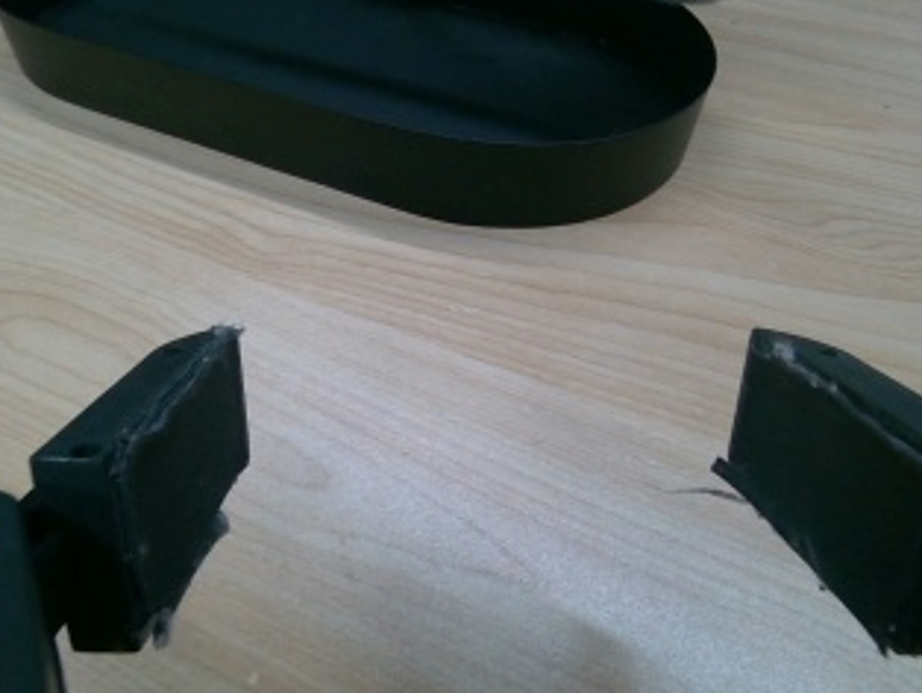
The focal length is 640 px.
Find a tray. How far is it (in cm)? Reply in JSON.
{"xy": [403, 151], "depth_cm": 18.8}
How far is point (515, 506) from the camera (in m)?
0.139
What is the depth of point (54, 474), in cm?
6.2
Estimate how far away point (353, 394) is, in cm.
15.8
